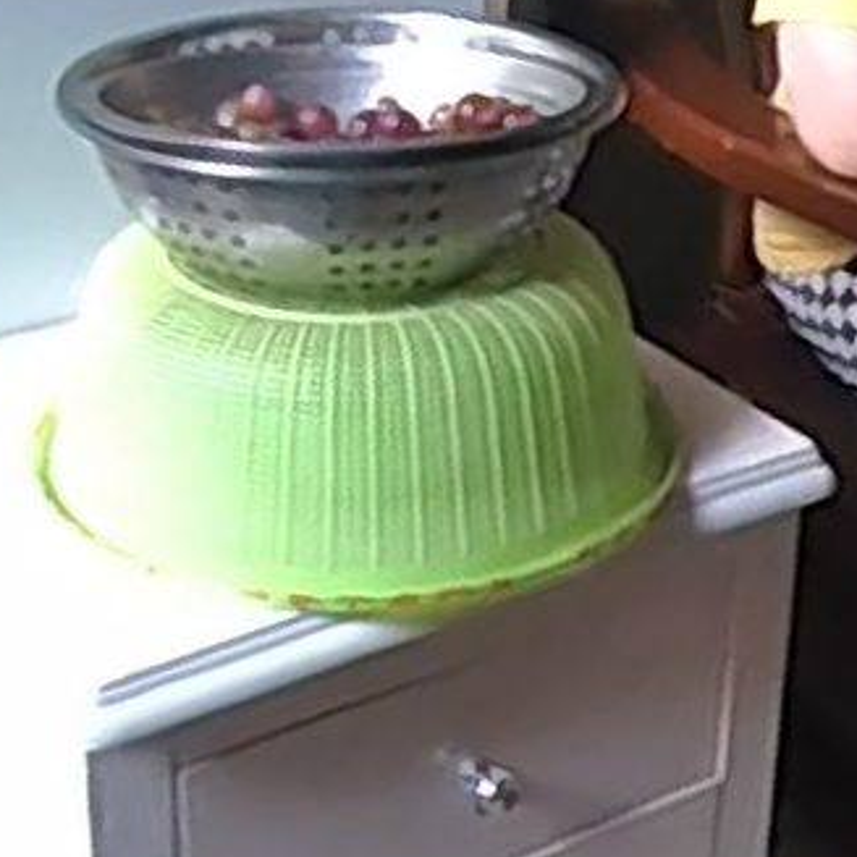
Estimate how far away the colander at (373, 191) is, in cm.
101.4
